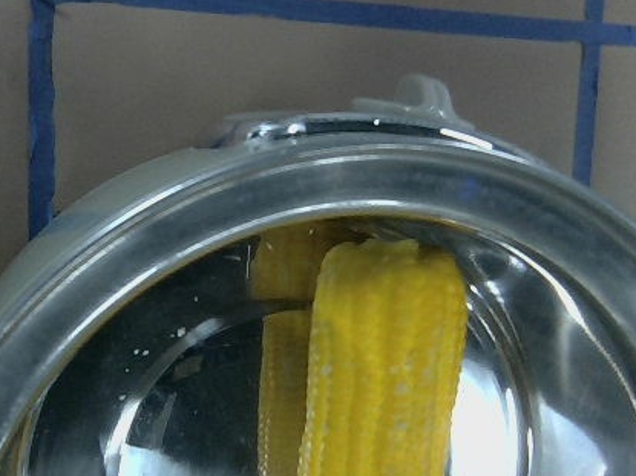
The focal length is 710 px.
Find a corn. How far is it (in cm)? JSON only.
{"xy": [388, 314], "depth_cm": 20.5}
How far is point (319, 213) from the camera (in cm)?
17.5
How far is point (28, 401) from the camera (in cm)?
16.1
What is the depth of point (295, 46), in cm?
29.3
